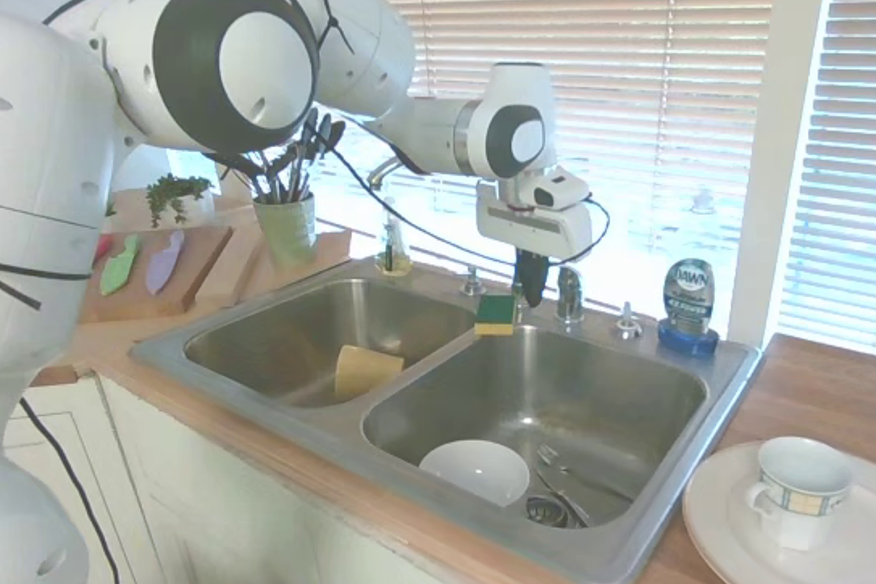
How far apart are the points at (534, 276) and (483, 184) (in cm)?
15.7
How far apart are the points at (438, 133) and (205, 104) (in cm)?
40.4
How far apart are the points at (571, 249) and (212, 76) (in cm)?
53.7
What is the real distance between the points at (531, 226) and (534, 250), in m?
0.036
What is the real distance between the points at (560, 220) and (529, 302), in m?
0.174
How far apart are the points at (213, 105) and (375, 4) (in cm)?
20.8
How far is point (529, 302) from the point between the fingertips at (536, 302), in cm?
1.2
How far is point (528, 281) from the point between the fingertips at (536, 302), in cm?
4.1
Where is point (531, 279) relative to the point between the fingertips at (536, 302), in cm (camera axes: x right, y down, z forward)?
-0.9, -3.3, -3.0
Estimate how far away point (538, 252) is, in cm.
90.1
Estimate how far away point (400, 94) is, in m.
0.577
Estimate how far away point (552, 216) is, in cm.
82.8
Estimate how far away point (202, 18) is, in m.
0.362
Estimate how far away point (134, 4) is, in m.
0.385
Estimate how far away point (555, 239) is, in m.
0.853
